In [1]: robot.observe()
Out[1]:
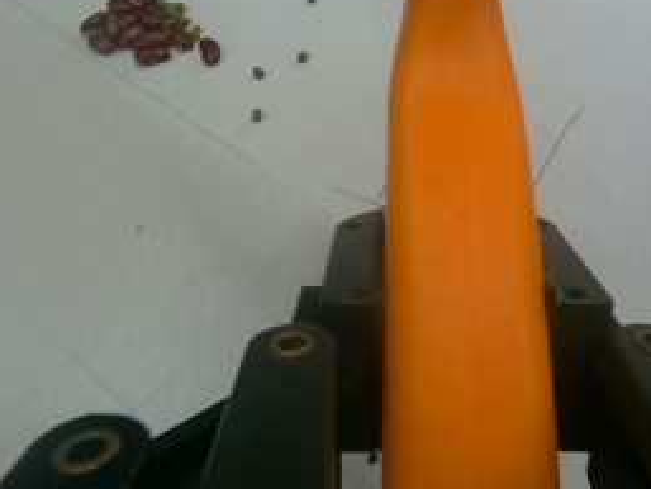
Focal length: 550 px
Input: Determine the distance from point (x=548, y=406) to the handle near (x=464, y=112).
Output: 47 mm
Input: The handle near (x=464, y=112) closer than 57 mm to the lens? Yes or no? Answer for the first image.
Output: No
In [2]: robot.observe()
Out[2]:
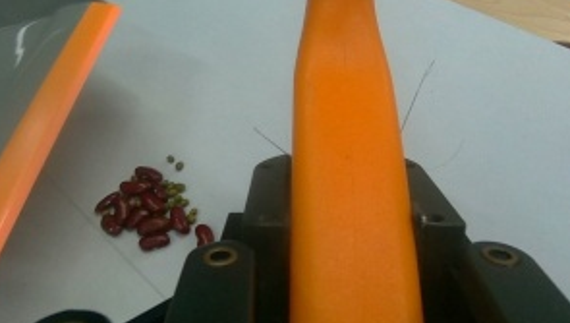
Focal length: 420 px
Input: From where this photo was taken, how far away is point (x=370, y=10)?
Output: 110 mm
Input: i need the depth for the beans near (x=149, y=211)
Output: 221 mm
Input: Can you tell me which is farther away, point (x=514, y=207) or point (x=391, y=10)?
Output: Point (x=391, y=10)
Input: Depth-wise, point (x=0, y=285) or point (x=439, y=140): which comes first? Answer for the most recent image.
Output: Point (x=0, y=285)
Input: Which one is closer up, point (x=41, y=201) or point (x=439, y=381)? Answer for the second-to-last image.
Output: Point (x=439, y=381)
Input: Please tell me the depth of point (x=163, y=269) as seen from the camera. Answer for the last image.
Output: 207 mm
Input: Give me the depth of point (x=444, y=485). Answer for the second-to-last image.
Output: 68 mm
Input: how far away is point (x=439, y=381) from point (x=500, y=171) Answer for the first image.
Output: 34 mm
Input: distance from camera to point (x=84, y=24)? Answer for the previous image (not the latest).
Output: 266 mm
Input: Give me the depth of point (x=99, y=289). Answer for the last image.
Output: 203 mm
